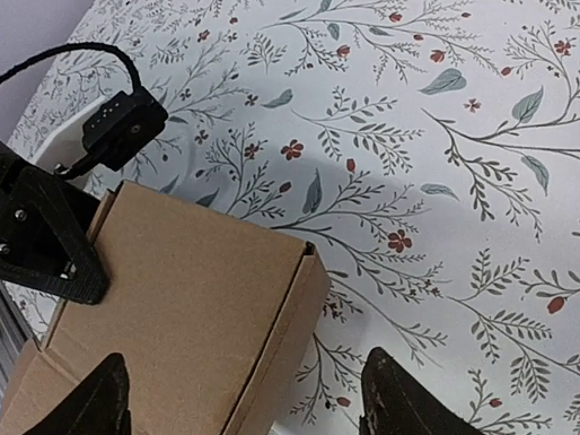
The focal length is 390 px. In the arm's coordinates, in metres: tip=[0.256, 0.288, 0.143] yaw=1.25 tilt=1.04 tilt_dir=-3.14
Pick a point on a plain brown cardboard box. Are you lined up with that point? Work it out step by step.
Plain brown cardboard box: at (209, 309)
Where the gripper would land if it went straight down: (357, 367)
Offset right in the image ≈ -0.035 m
Offset up in the image ≈ 0.026 m
Image right, in the arm's axes = (cos(yaw), sin(yaw)) = (cos(1.25), sin(1.25)) = (0.315, 0.949)
Image up, in the arm's axes = (-sin(yaw), cos(yaw)) = (-0.949, 0.315)
Move = offset right × image right + offset up × image up = -0.035 × (0.315, 0.949) + 0.026 × (-0.949, 0.315) = (-0.036, -0.025) m
Target = tip + move = (0.256, 0.288) + (-0.036, -0.025) = (0.220, 0.263) m
Distance to move = √((-0.036)² + (-0.025)²) = 0.044 m
Lined up (within 0.02 m)? 0.044 ≥ 0.02, so no
